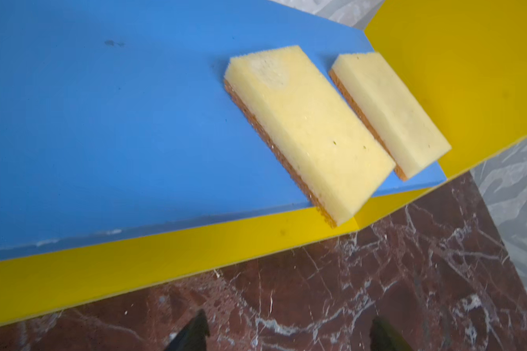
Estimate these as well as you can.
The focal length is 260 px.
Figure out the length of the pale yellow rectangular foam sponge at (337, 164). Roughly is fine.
Probably 11 cm.
